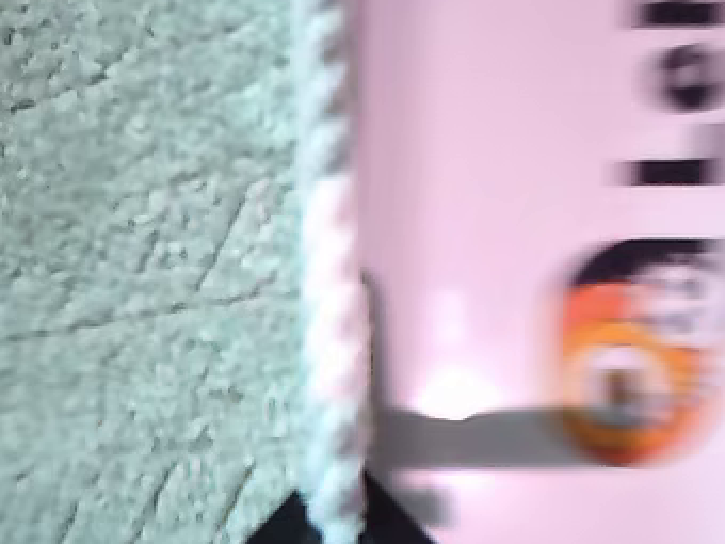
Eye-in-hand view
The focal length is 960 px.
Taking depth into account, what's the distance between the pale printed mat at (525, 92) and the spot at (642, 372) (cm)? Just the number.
6

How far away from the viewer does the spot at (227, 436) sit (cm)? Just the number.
19

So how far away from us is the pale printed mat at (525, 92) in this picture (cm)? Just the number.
20

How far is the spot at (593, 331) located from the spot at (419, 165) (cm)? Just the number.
5

